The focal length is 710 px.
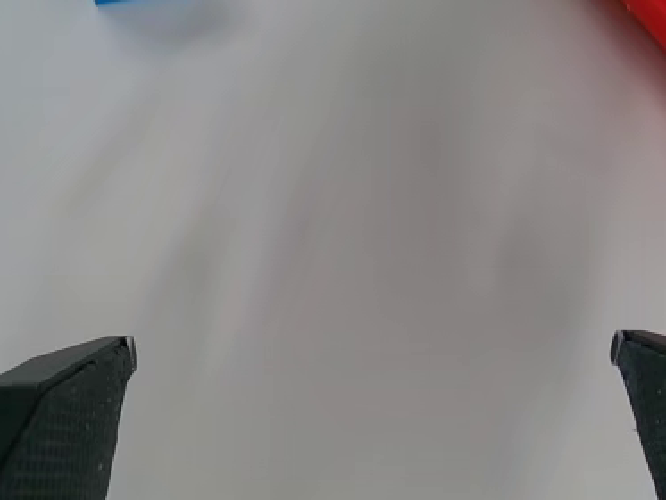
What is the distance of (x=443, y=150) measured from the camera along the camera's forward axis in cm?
20.0

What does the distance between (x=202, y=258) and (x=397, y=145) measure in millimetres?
63

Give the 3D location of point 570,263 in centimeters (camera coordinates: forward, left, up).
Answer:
(18.4, -6.2, -0.4)

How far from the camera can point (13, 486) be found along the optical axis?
6.4 cm

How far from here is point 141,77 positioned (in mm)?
209

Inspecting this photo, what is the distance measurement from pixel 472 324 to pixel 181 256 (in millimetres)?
76

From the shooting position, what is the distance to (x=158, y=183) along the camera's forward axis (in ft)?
0.633

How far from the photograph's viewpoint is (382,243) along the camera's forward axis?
185 millimetres

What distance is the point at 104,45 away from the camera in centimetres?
21.3

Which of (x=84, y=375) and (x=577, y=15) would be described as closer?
(x=84, y=375)

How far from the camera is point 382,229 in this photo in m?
0.187

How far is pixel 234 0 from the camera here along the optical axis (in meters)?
0.225

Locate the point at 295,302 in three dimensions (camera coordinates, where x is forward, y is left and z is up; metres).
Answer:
(0.177, 0.009, -0.013)

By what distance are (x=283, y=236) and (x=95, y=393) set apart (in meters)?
0.101

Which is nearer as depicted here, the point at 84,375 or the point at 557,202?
the point at 84,375

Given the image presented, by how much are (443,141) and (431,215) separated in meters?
0.025

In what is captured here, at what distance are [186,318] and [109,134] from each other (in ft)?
0.199

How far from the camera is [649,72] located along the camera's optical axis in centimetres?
21.5

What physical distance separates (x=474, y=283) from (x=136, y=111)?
10.6 centimetres

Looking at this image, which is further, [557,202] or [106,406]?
[557,202]

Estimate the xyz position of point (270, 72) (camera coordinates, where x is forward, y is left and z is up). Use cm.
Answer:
(21.3, 1.9, 5.2)
